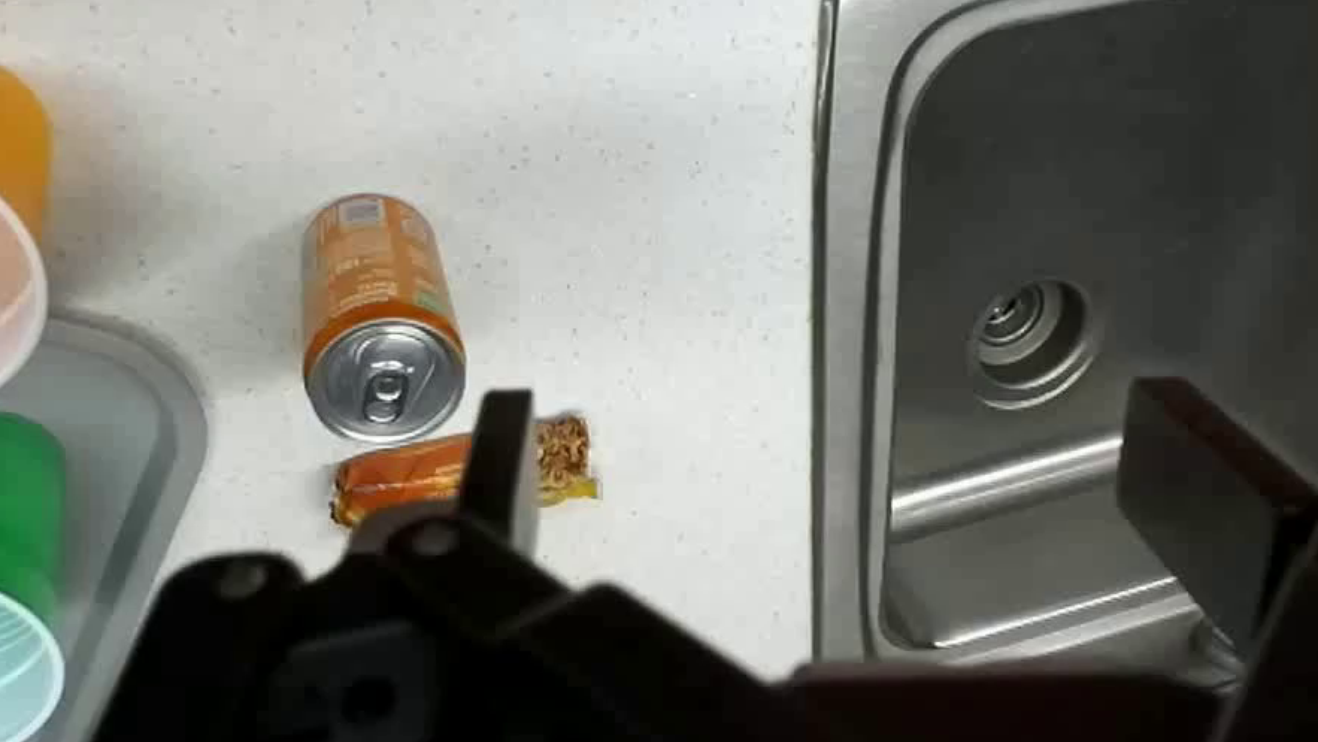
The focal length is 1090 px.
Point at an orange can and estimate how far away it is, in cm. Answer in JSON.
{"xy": [382, 302], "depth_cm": 37.5}
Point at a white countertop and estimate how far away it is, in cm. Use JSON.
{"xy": [632, 154], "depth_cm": 47.7}
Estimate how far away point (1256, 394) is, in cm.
82.5
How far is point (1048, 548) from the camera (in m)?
0.786
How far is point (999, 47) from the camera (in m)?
0.634
